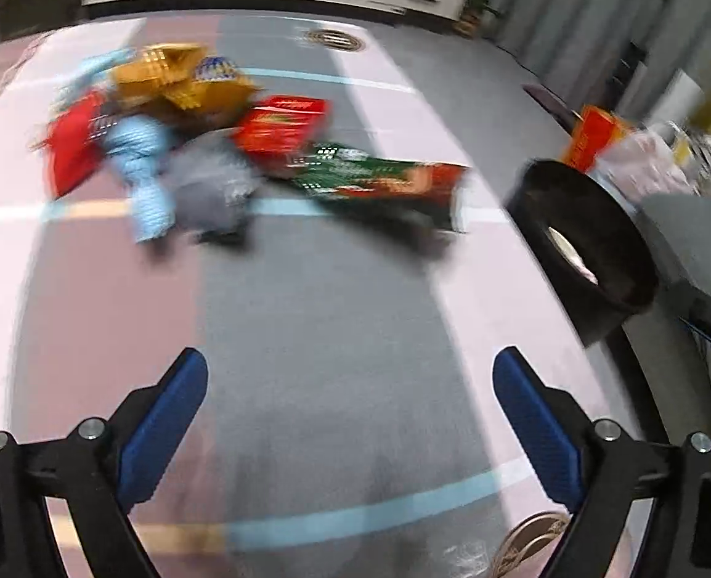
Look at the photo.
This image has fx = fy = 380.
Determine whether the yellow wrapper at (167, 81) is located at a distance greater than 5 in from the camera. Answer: yes
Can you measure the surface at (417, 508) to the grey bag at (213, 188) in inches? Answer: around 8.5 in
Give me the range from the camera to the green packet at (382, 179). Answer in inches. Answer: around 9.7 in
